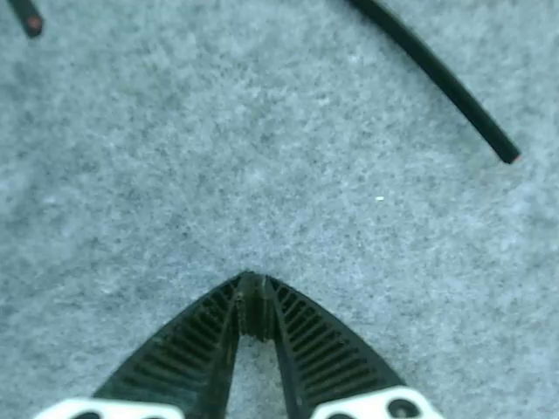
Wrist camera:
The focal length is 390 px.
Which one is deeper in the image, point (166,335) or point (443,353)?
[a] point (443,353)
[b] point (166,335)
[a] point (443,353)
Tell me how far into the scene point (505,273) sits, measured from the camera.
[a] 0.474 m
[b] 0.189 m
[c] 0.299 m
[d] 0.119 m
[d] 0.119 m
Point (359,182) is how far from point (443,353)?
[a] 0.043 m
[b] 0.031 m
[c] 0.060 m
[c] 0.060 m
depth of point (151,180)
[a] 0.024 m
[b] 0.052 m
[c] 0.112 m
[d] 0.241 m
[c] 0.112 m
